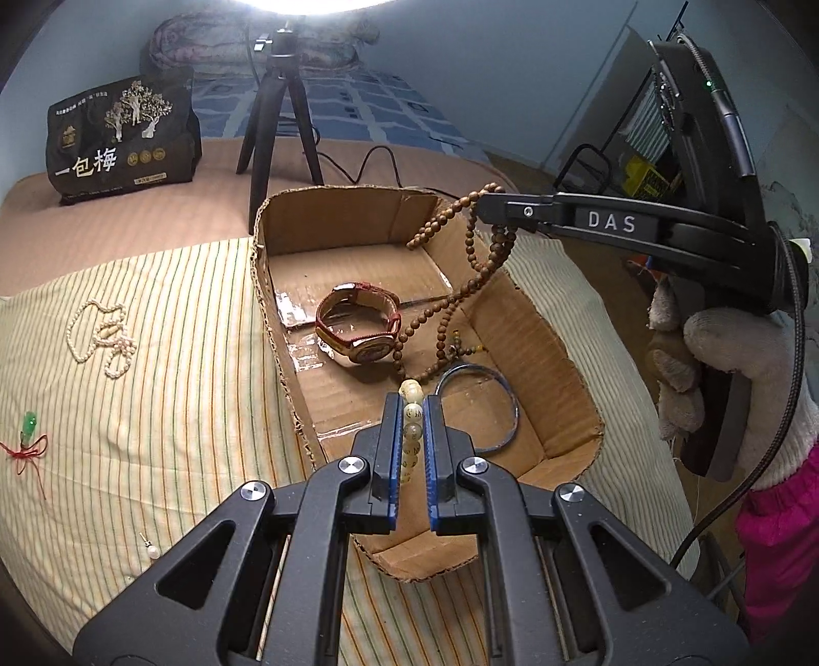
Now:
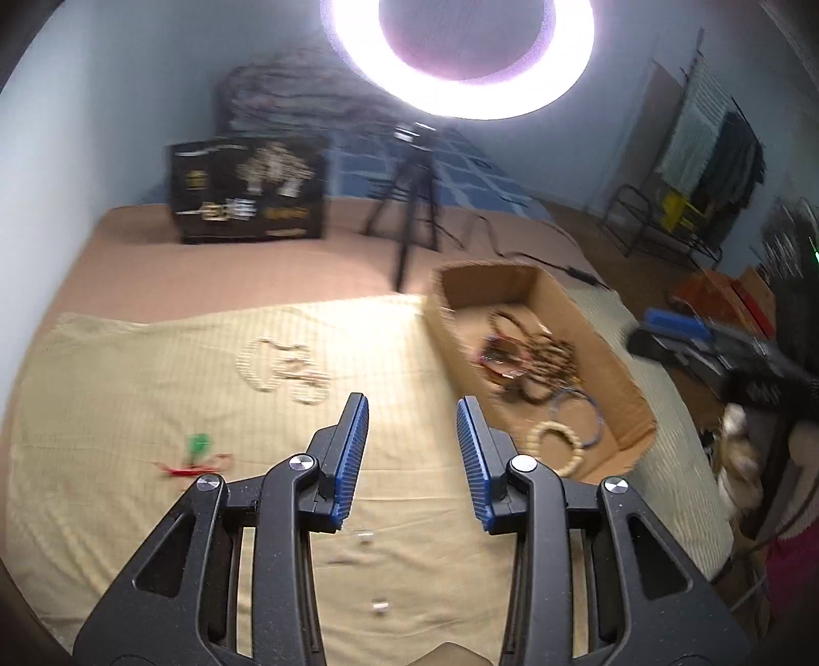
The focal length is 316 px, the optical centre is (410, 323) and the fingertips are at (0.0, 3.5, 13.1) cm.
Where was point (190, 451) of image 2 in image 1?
[23, 432]
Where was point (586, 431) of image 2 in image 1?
[493, 427]
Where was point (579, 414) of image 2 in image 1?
[482, 401]
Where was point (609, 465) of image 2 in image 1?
[536, 477]
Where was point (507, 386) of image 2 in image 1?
[366, 358]
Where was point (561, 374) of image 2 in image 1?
[458, 344]
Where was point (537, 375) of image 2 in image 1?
[419, 344]
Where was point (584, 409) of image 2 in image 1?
[492, 394]
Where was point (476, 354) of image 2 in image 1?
[317, 310]
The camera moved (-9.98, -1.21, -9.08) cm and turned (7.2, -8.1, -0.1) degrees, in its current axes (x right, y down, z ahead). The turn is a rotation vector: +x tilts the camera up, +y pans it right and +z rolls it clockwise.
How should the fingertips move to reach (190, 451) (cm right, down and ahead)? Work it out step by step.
Match in image 1: (23, 432)
Lens distortion: too large to triangulate
Estimated depth: about 19.8 cm
Right of the camera: about -18.3 cm
Down from the camera: about 10.6 cm
Offset = (right, down, depth) - fingertips = (-18.3, 10.6, 19.8) - (0.0, 3.5, 13.1) = (-18.3, 7.1, 6.7) cm
If I closed now, would that point be between the fingertips? no
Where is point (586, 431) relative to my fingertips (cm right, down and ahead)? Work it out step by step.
Match in image 1: (493, 427)
Lens distortion: too large to triangulate
Estimated depth: about 28.5 cm
Right of the camera: about 18.7 cm
Down from the camera: about 11.5 cm
Offset = (right, down, depth) - fingertips = (18.7, 11.5, 28.5) - (0.0, 3.5, 13.1) = (18.7, 8.0, 15.4) cm
If I closed now, would that point be between the fingertips? no
